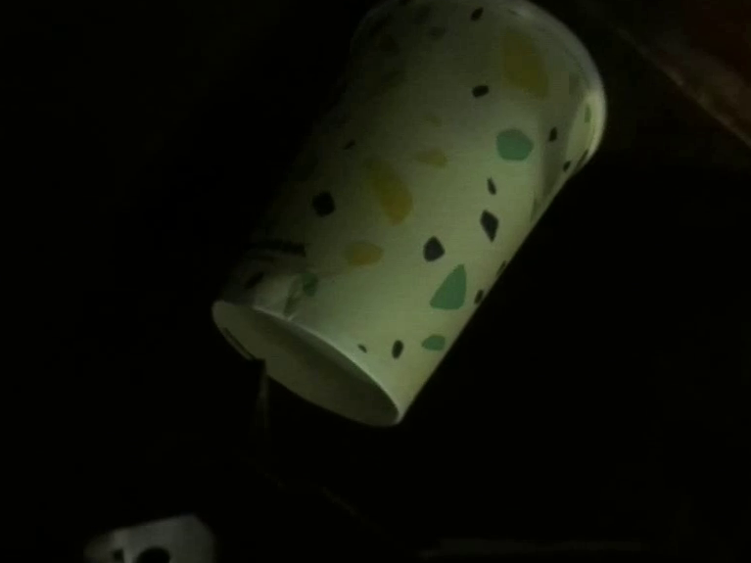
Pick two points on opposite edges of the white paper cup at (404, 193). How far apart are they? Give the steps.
Real span ≈ 6.5 cm
Edge pixels: (314, 127), (505, 266)
Span in pixels = sqrt((505 - 314)^2 + (266 - 127)^2) = 236 px
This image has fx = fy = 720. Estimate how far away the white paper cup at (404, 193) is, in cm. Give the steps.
Distance = focal length * real span / span in pixels = 720 * 6.5 / 236 = 19.8 cm
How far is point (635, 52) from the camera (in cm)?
19.4
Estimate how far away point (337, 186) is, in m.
0.184
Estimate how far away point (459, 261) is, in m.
0.184
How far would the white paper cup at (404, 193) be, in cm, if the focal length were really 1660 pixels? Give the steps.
Distance = focal length * real span / span in pixels = 1660 * 6.5 / 236 = 45.7 cm
